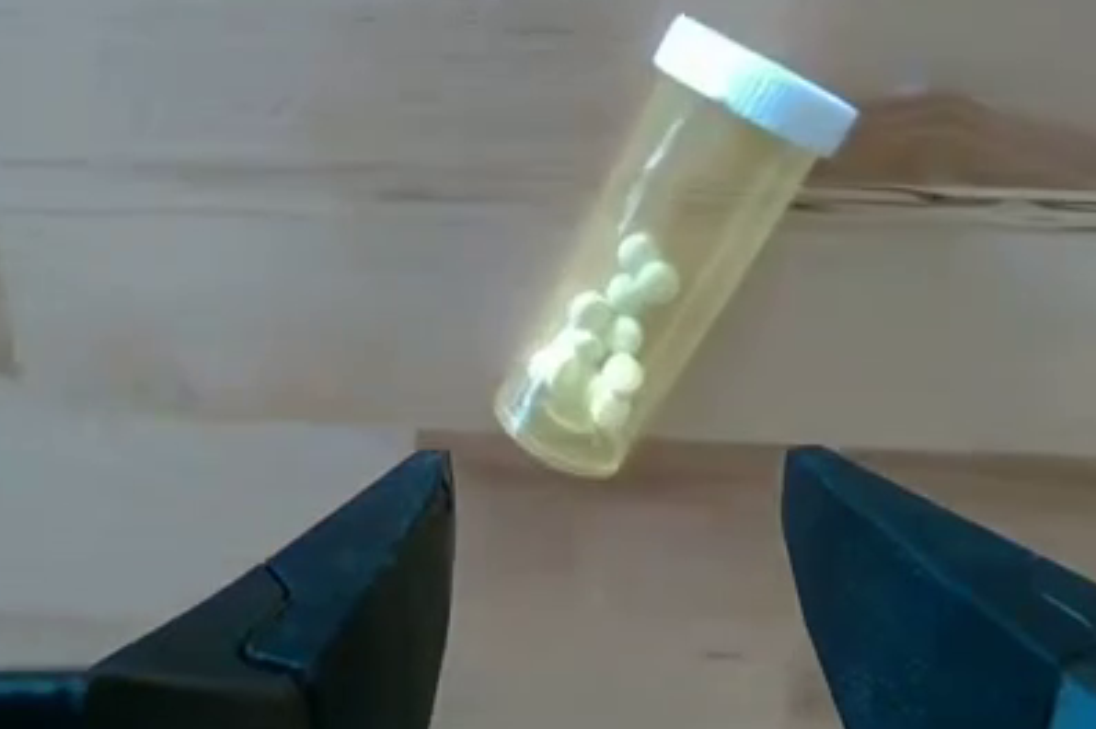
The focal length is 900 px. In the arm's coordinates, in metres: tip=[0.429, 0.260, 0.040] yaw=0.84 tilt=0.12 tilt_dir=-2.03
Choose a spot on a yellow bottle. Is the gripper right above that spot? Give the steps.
Yellow bottle: pixel (661, 258)
Spot straight below the gripper: (642, 359)
Offset right in the picture ≈ 0.002 m
Offset up in the picture ≈ 0.016 m
Picture right, in the arm's axes = (cos(yaw), sin(yaw)) = (cos(0.84), sin(0.84)) = (0.667, 0.745)
Picture up, in the arm's axes = (-sin(yaw), cos(yaw)) = (-0.745, 0.667)
Move = offset right * picture right + offset up * picture up = 0.002 * (0.667, 0.745) + 0.016 * (-0.745, 0.667) = (-0.011, 0.012) m
Goal = tip + move = (0.429, 0.260) + (-0.011, 0.012) = (0.418, 0.272) m
Distance to move = sqrt((-0.011)^2 + 0.012^2) = 0.016 m
Lined up (within 0.02 m)? 0.016 < 0.02, so yes
